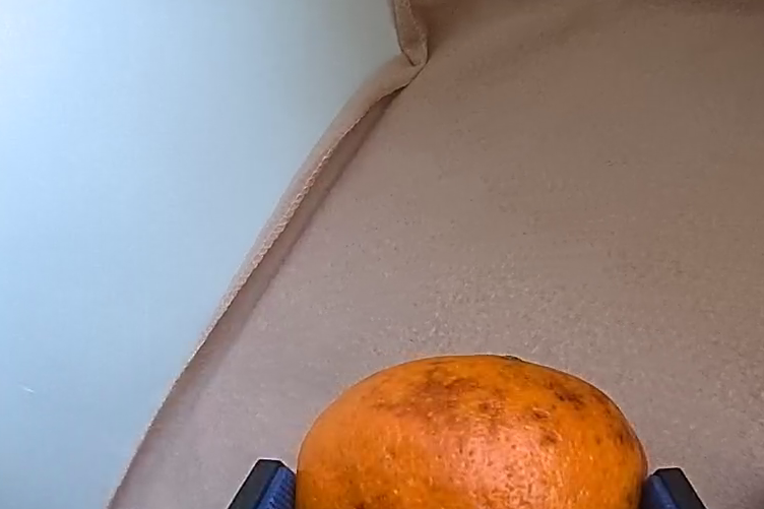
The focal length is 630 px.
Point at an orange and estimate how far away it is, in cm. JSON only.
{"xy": [460, 491], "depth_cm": 9.7}
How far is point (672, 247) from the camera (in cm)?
18.6
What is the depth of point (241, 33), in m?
0.229
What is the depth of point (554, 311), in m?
0.201
